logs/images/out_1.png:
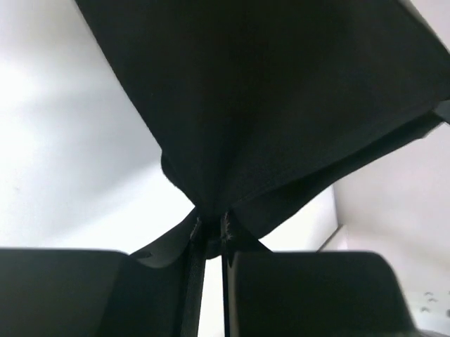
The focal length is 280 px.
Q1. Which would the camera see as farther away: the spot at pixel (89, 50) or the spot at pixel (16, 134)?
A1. the spot at pixel (89, 50)

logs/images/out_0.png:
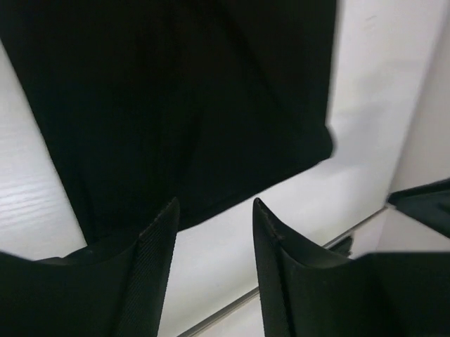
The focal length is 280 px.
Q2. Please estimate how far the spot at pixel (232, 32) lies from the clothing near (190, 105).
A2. 7.8 centimeters

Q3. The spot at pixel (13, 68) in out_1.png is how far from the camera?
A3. 28.7 centimeters

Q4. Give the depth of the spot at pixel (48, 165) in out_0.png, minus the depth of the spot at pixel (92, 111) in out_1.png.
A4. -14.6 centimeters

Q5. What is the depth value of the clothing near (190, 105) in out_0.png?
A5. 24.9 centimeters

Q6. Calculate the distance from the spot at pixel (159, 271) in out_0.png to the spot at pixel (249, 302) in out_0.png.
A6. 37.7 centimeters

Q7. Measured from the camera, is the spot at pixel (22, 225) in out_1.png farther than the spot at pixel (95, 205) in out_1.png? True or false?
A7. false

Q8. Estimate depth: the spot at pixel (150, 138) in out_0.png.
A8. 23.5 centimeters

